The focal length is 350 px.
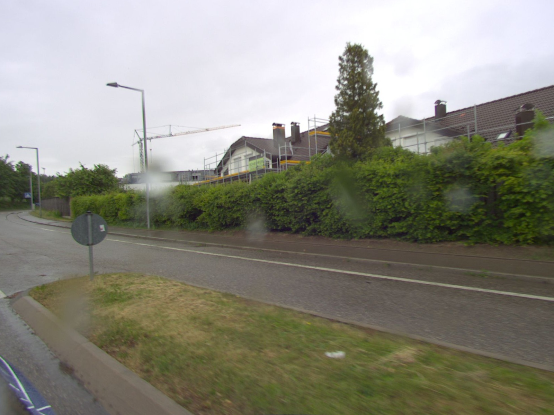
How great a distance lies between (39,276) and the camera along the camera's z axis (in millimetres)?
8175

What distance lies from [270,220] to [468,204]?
7.55 metres

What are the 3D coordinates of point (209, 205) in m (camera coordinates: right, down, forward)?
(-3.26, -0.11, 16.92)

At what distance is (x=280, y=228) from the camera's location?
47.4ft

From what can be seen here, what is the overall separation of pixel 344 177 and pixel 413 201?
2643mm

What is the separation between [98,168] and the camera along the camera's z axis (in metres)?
38.5

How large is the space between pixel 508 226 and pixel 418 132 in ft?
39.3

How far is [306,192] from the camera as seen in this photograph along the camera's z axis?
12.9m

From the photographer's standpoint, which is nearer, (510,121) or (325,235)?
(325,235)

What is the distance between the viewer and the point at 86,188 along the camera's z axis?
1420 inches

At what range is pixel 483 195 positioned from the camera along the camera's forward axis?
8.84 m

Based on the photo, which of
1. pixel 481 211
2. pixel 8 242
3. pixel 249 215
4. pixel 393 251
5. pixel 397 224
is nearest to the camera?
pixel 481 211

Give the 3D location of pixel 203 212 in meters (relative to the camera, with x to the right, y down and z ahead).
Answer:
(-3.59, 0.23, 17.12)

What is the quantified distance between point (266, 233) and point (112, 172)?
3056cm

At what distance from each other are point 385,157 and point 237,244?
21.1 feet

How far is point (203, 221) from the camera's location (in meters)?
17.8

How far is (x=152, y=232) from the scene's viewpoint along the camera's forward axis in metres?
19.9

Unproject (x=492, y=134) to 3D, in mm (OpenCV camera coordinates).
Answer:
(11678, -3859, 18284)

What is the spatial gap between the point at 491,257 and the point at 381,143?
6.35 meters

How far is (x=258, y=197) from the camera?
1444 cm

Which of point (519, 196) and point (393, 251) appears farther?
point (393, 251)

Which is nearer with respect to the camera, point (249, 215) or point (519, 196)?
point (519, 196)

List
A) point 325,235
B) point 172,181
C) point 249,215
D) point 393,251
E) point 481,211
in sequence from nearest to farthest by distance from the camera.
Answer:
point 481,211, point 393,251, point 325,235, point 249,215, point 172,181
